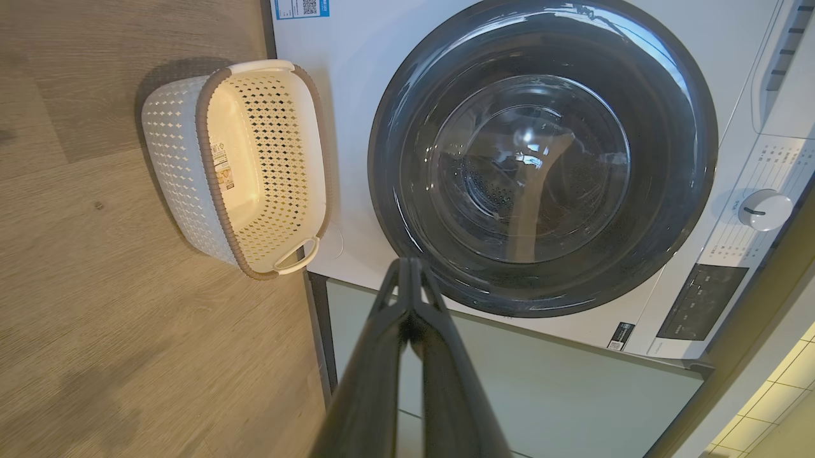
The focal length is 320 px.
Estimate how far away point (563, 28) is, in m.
0.399
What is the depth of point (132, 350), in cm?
44.9
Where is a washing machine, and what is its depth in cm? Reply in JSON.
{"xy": [570, 145], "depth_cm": 49.3}
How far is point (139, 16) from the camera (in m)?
0.399
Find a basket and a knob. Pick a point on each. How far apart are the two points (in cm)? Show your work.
Basket: pixel (227, 119), depth ≈ 54.7 cm
Knob: pixel (759, 217), depth ≈ 42.0 cm
Gap across the image ≈ 83.1 cm
Depth gap = 54.7 - 42.0 = 12.7 cm
Distance = sqrt(gap across the image^2 + depth gap^2) = sqrt(83.1^2 + 12.7^2) = 84.1 cm
